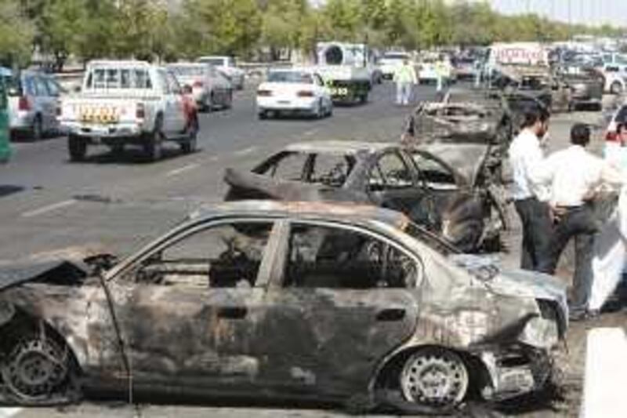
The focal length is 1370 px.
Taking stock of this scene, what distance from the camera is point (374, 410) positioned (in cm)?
816

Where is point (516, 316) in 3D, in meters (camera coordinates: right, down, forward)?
(1.20, 0.63, 8.07)

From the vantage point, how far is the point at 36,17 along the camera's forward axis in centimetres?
6969

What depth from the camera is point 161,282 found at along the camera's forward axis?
336 inches

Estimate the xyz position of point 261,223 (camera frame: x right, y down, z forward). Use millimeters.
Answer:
(-320, 91, 8414)

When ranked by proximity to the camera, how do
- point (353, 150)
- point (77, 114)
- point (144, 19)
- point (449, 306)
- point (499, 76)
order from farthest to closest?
point (144, 19) > point (499, 76) > point (77, 114) > point (353, 150) > point (449, 306)

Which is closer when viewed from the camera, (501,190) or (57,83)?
(501,190)

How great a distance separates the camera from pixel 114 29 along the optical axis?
70.8 m

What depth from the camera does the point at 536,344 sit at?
8133 millimetres

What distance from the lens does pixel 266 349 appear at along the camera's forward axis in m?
8.01

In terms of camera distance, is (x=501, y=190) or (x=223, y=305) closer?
(x=223, y=305)

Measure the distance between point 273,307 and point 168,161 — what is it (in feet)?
65.3

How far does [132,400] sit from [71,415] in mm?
449

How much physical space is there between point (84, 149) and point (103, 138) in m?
0.91

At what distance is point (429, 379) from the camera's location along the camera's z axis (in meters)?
8.07

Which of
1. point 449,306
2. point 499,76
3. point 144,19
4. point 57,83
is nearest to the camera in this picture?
point 449,306

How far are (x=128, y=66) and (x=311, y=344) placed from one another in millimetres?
20561

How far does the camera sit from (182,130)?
29.1m

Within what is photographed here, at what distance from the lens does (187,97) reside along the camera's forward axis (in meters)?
29.7

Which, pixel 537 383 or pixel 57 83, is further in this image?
pixel 57 83

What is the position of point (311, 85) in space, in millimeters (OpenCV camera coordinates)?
(-61, -3804, 42344)

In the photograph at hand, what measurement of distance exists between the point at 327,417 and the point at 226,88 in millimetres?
40612

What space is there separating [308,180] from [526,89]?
29.5 m
